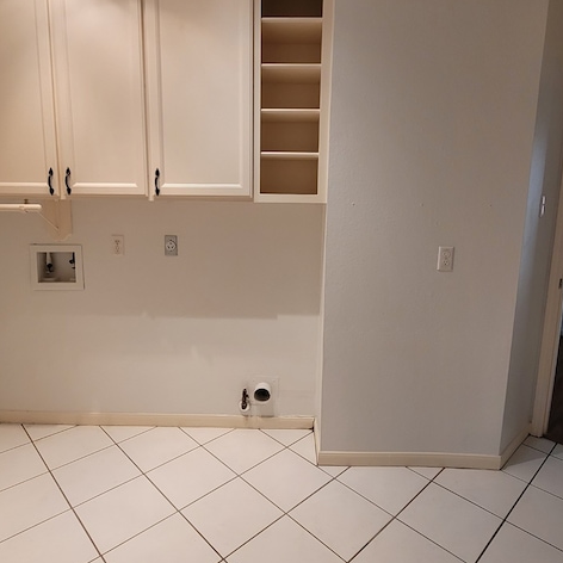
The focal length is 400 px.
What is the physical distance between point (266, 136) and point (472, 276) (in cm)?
127

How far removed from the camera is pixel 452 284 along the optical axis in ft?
6.42

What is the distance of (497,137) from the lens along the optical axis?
179 centimetres

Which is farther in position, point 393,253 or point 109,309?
point 109,309

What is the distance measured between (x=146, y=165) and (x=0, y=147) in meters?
0.69

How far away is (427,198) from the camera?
1.86 m

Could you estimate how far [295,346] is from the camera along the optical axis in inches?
93.8

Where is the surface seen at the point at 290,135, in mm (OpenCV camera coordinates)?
(48, -787, 2070)

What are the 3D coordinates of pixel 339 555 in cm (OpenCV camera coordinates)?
(23, 109, 166)

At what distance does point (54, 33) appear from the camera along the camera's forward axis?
5.64 ft

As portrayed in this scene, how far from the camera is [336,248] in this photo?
192 cm

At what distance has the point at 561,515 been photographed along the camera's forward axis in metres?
1.87

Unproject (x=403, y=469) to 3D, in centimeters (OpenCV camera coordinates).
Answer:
(65, 98, 216)

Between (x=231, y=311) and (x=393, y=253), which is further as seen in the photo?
(x=231, y=311)

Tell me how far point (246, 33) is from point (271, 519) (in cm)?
217

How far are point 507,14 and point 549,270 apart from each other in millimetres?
1363

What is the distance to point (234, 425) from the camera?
248cm

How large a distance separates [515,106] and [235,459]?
88.0 inches

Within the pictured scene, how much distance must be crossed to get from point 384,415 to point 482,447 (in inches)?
21.6

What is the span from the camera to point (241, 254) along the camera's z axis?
7.38ft
